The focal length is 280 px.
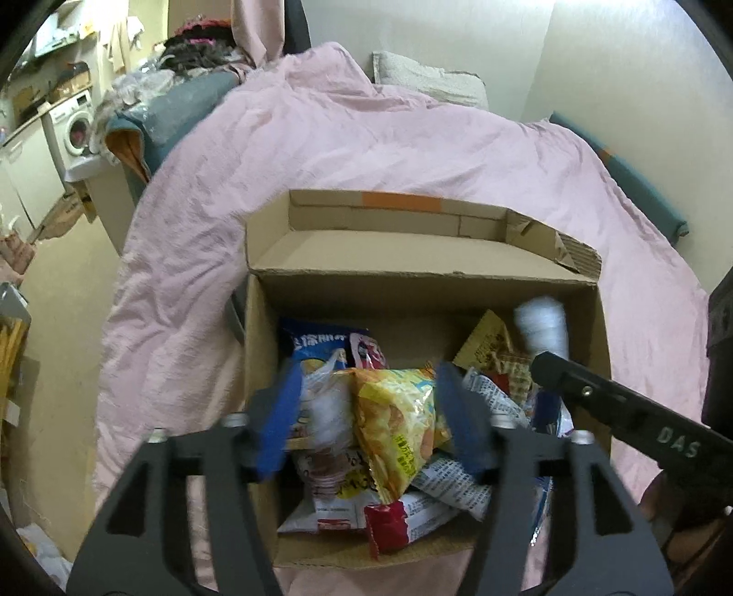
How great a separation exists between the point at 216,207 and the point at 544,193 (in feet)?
2.289

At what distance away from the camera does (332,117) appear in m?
0.632

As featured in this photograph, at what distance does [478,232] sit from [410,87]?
1109mm

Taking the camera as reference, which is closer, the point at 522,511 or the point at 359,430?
the point at 522,511

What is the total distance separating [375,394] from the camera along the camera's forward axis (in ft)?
0.461

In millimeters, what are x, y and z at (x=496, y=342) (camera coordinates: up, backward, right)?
(-45, -241, 119)

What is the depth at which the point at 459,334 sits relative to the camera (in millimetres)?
263

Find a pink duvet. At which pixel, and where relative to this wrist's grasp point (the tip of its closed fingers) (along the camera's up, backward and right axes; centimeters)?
(366, 137), offset (42.6, -49.8, -0.3)

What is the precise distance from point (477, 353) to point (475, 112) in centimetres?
90.6

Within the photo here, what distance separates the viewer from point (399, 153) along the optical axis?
591 mm

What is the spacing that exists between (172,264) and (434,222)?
0.328 m

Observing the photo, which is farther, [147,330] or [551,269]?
[147,330]

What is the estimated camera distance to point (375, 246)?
227mm

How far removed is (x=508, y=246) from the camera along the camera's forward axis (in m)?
0.302

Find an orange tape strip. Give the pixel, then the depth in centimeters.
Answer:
(401, 201), 32.3 centimeters

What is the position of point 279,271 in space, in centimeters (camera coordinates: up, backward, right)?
(1.3, -15.4, -5.0)

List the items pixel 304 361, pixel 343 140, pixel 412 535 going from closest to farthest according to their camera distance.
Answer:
pixel 412 535, pixel 304 361, pixel 343 140

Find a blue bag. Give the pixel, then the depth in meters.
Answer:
(320, 342), 0.207 meters

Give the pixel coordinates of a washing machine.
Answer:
(73, 128)

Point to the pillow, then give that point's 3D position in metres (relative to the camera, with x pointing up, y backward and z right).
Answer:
(425, 77), at (1.058, -1.063, 0.283)

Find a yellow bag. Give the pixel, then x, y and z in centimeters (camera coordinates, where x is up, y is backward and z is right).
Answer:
[398, 426], at (-6.6, -12.9, 1.5)

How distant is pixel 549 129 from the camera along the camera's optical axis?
83.1cm

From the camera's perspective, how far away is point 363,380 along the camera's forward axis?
14.5 cm
